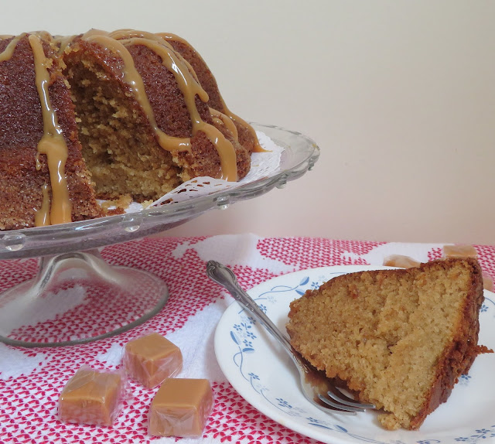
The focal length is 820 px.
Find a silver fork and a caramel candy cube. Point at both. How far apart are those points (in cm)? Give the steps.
Silver fork: at (307, 373), depth ≈ 38.3 cm
Caramel candy cube: at (180, 408), depth ≈ 35.9 cm
Difference across the image ≈ 5.8 cm
Depth difference = 38.3 - 35.9 = 2.4 cm
Distance = sqrt(difference across the image^2 + depth difference^2) = sqrt(5.8^2 + 2.4^2) = 6.3 cm
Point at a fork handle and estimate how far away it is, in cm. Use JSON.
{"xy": [246, 301], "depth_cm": 42.3}
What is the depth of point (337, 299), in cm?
40.5
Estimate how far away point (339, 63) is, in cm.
61.4
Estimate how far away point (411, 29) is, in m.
0.600
